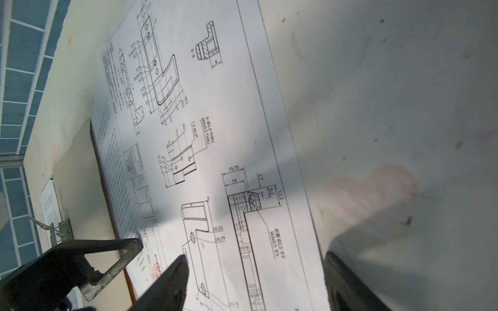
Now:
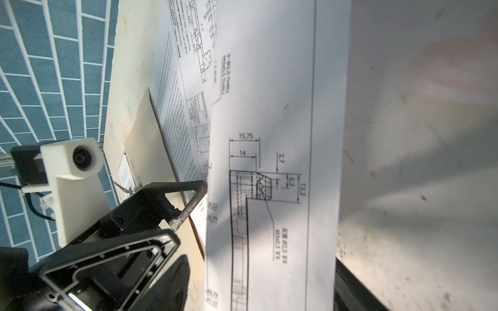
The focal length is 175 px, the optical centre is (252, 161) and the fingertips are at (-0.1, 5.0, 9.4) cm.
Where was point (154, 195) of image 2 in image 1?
[69, 257]
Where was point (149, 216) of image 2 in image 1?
[57, 284]
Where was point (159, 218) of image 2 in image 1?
[71, 285]
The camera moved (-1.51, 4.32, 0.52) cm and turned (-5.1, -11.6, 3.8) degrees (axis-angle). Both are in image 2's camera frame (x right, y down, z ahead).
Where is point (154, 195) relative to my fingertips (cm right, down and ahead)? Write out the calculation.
In image 1: (69, 257)
Lens distortion: small, but non-square pixels can throw off triangulation
Depth by eye ≈ 20.0 cm
Right of the camera ≈ -11.2 cm
Down from the camera ≈ 3.6 cm
From the fingertips = (right, down, depth) - fingertips = (-11.2, 3.6, 20.0) - (-0.1, 5.0, 9.4) = (-11.1, -1.4, 10.6) cm
Would the fingertips close on that exact spot? no
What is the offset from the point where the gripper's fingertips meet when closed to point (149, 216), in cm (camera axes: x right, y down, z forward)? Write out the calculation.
In image 1: (57, 284)
Lens distortion: small, but non-square pixels can throw off triangulation
Depth by eye ≈ 19.8 cm
Right of the camera ≈ -11.7 cm
Down from the camera ≈ 5.8 cm
From the fingertips = (right, down, depth) - fingertips = (-11.7, 5.8, 19.8) - (-0.1, 5.0, 9.4) = (-11.6, 0.8, 10.4) cm
Would the fingertips close on that exact spot? no
